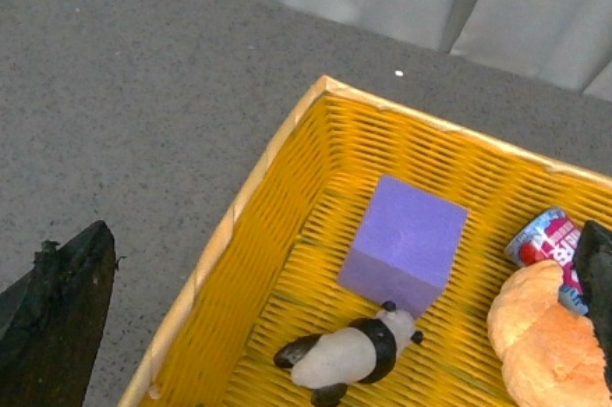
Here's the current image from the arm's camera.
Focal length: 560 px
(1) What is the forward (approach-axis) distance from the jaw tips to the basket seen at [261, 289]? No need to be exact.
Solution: 18 centimeters from the fingertips.
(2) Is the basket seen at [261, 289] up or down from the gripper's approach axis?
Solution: It's down.
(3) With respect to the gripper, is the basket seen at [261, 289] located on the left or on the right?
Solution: Going by the photo, left.
